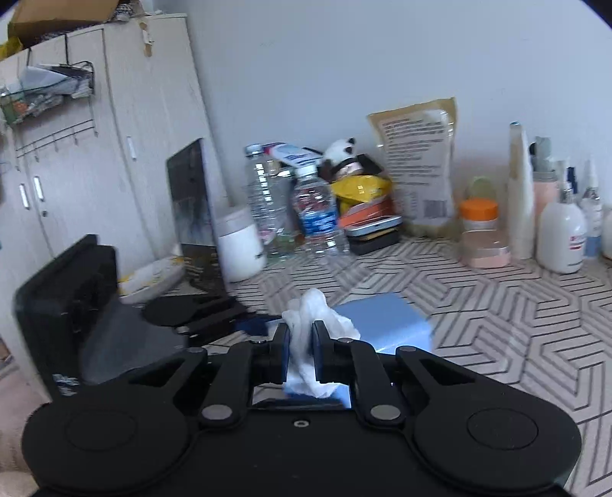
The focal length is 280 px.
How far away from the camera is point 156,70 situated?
0.817 meters

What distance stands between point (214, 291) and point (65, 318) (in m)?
0.364

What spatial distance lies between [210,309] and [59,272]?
12.1 centimetres

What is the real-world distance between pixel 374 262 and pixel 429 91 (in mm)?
361

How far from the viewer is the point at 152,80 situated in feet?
2.695

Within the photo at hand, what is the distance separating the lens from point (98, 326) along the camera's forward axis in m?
0.137

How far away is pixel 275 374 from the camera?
0.093m

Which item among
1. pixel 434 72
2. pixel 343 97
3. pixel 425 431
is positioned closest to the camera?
pixel 425 431

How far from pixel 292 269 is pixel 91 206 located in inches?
31.51

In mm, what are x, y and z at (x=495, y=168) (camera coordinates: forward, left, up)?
(403, -346, 173)

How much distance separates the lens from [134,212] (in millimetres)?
900

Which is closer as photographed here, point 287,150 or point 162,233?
point 287,150

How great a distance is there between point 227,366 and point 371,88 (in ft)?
2.090

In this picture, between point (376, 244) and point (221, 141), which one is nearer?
point (376, 244)

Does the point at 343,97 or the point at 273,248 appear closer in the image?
the point at 273,248

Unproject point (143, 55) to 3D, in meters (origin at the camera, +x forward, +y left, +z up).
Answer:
(0.756, 0.622, 0.822)

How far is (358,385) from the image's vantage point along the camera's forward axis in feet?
0.218

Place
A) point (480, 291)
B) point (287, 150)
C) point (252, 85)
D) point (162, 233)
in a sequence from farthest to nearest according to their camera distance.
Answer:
1. point (162, 233)
2. point (252, 85)
3. point (287, 150)
4. point (480, 291)

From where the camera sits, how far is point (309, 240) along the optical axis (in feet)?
1.505

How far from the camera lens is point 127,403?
52mm

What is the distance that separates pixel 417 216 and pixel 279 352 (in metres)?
0.410

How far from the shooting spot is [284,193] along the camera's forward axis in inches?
20.13

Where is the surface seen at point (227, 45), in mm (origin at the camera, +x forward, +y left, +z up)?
(766, 264, 782)
